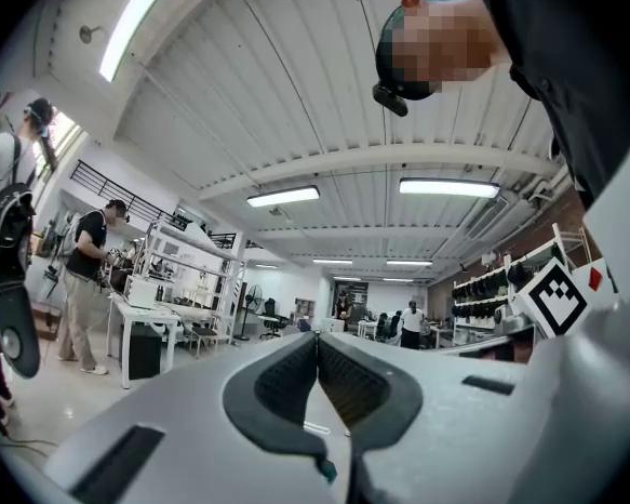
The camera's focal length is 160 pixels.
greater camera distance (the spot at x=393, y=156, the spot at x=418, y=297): spot at x=418, y=297
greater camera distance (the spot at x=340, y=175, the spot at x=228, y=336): spot at x=228, y=336
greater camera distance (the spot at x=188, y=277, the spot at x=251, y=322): spot at x=188, y=277
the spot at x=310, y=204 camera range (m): 2.99
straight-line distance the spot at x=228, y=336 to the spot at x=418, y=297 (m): 5.89
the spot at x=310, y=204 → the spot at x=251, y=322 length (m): 3.91
